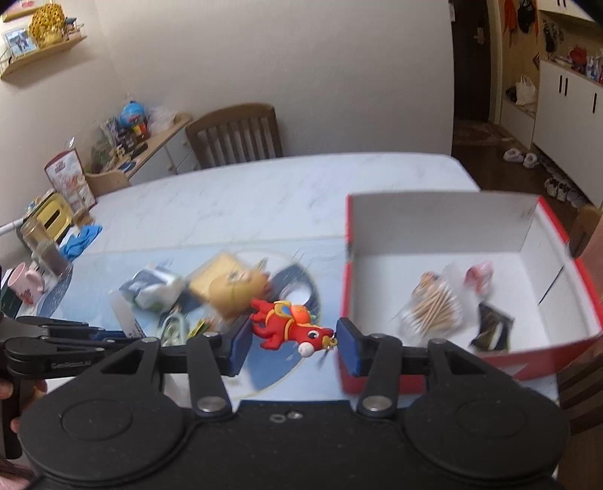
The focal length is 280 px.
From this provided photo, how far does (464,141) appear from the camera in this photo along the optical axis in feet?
6.94

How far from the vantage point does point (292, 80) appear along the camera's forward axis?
1.08m

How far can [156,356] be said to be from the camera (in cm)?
7.6

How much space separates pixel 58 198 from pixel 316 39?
46.13 inches

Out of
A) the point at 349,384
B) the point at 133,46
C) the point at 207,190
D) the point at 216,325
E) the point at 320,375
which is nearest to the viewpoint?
the point at 349,384

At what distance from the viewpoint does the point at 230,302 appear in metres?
0.32

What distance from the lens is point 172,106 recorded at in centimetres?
118.2

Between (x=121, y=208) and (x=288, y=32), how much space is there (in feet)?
3.19

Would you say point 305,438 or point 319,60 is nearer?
point 305,438

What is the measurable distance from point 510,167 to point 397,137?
1399 millimetres

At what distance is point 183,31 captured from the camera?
0.90 metres

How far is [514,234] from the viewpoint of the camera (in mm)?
319

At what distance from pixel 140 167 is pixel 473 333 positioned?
1.09 meters

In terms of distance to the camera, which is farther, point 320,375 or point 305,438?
point 320,375

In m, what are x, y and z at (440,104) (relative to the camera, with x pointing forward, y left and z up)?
(1.062, -0.682, 0.729)

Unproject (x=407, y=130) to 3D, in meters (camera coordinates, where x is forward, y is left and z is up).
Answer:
(1.193, -0.541, 0.619)

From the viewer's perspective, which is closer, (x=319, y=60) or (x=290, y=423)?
(x=290, y=423)

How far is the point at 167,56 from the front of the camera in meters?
0.98

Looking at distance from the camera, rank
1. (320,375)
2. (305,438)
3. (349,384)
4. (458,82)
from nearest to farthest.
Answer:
(305,438) < (349,384) < (320,375) < (458,82)

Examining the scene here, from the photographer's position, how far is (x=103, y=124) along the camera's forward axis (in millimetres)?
964

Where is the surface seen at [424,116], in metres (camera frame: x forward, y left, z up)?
(1.124, -0.616, 0.677)

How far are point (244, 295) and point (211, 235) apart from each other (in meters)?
0.23

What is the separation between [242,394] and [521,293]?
1.282 ft
